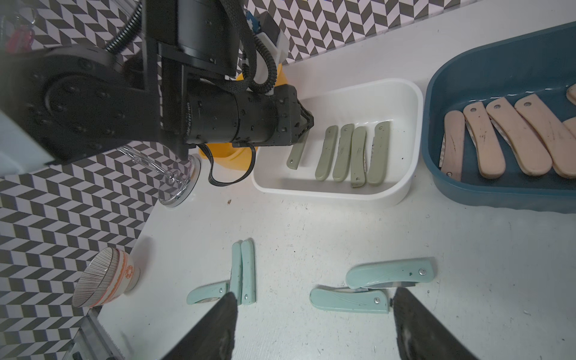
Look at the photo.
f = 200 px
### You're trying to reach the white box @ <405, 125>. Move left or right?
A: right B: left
A

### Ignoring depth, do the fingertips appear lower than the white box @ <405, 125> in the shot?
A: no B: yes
B

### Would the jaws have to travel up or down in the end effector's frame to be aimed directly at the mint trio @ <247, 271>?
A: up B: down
B

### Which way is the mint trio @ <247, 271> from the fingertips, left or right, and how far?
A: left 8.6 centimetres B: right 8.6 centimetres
A

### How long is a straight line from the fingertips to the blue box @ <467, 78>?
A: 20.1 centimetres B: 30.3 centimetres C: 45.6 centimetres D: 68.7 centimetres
B

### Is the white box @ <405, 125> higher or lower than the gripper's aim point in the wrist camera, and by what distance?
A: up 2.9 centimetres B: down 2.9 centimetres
A

